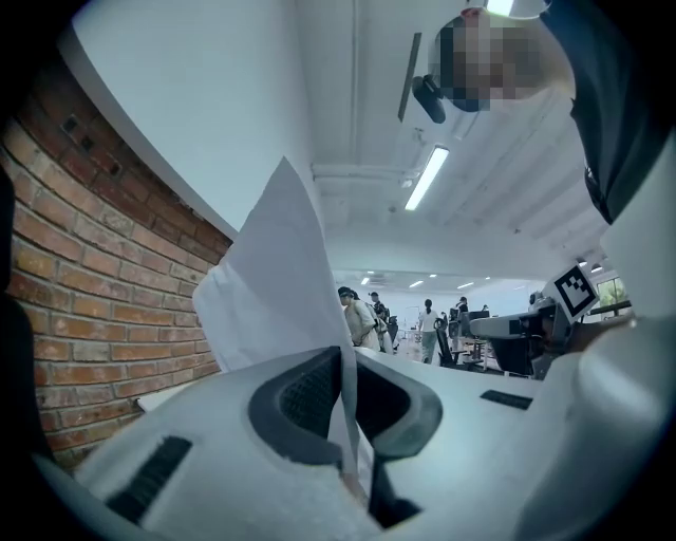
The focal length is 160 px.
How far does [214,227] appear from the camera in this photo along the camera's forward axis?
0.64 m

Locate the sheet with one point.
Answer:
(271, 278)

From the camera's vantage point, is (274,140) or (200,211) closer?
(200,211)

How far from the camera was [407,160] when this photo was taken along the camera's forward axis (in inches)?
74.45

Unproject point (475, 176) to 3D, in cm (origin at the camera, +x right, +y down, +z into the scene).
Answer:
(230.7, -150.7, 193.7)

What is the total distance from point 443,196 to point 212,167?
3.39m

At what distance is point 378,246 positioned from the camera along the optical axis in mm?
3495

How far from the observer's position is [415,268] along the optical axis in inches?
131.22

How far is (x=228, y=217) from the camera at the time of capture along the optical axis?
1.853 ft

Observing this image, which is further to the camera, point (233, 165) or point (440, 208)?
point (440, 208)

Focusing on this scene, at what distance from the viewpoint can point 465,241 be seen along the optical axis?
3282 mm

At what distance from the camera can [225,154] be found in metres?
0.47

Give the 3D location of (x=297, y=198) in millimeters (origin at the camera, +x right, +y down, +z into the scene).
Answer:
(-28, -48, 104)

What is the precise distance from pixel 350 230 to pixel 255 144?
121.42 inches

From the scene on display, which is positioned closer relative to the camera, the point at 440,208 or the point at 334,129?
the point at 334,129

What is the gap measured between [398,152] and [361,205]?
128.5 cm

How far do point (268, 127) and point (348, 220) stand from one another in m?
2.91

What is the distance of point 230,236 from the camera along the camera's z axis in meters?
0.68
